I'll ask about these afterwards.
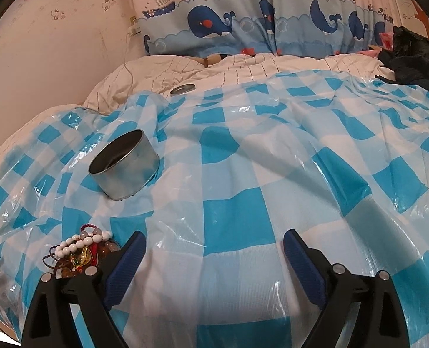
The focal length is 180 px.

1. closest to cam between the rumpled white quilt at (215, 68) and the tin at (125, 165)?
tin
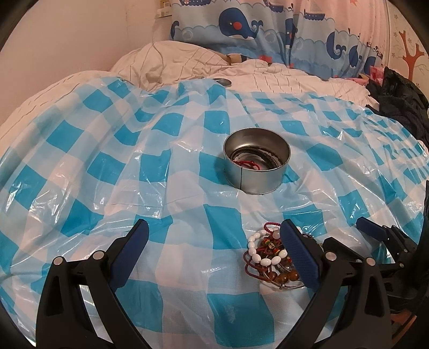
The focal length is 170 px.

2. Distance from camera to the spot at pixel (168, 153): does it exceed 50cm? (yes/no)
no
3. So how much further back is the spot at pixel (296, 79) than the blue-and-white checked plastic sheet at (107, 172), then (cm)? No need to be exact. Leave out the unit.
40
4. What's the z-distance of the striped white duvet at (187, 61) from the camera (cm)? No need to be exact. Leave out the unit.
73
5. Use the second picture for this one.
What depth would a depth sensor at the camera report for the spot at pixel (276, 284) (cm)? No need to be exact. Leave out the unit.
12
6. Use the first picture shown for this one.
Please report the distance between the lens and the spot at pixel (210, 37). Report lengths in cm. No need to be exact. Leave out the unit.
82
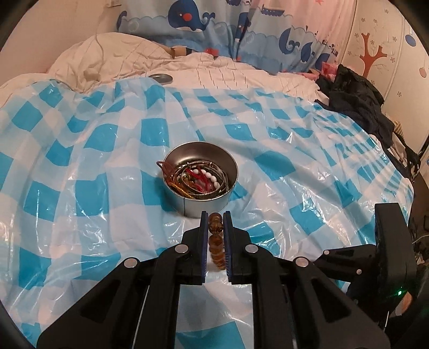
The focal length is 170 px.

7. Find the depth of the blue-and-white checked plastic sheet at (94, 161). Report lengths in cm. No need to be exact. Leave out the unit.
20
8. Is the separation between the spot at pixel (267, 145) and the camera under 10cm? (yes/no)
no
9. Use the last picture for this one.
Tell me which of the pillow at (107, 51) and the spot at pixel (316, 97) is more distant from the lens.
spot at pixel (316, 97)
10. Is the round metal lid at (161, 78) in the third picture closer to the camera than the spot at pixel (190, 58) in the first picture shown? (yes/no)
yes
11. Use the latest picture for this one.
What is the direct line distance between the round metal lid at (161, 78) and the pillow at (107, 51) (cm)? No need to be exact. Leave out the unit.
34
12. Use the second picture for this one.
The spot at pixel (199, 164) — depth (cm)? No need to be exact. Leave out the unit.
24
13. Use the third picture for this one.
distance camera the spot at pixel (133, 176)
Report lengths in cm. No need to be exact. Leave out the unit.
20
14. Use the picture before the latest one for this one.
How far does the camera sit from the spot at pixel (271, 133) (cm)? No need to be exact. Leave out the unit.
25
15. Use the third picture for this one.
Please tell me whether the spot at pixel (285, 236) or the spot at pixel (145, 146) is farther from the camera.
spot at pixel (145, 146)
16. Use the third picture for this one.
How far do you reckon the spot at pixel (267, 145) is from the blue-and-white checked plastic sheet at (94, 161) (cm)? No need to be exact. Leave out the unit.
31
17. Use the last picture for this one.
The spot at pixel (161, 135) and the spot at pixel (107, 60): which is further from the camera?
spot at pixel (107, 60)
